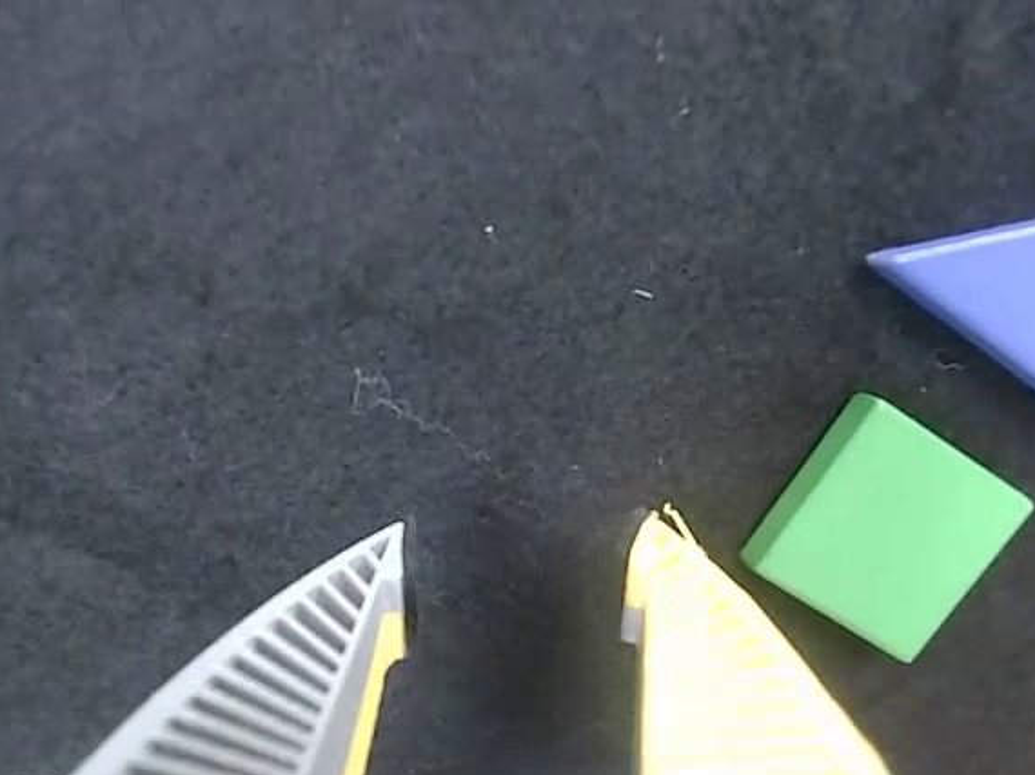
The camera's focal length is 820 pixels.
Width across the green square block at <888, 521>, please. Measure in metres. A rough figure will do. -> 0.03 metres
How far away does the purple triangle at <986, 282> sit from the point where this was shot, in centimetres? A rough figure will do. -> 13 centimetres
